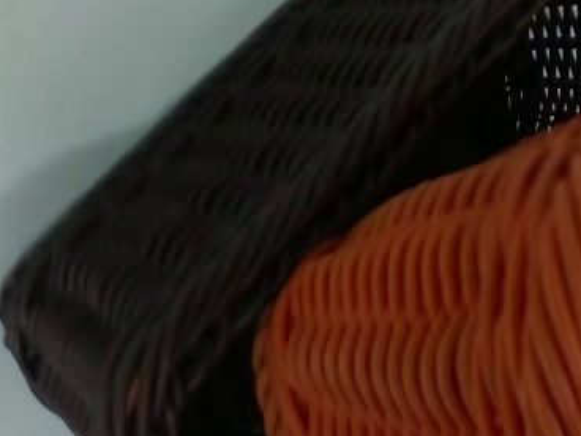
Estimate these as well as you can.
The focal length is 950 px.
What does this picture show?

It shows a close-up of a dark brown woven basket and an orange woven basket against a pale surface.

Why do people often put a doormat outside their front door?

It lets people wipe dirt off their shoes before going inside.

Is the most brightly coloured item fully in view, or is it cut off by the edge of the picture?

It is cut off by the edge of the picture.

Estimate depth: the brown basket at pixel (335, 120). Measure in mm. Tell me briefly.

254 millimetres, roughly.

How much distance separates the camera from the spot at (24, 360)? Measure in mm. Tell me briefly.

The camera is 273 millimetres from the spot at (24, 360).

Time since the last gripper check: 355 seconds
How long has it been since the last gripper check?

355 seconds

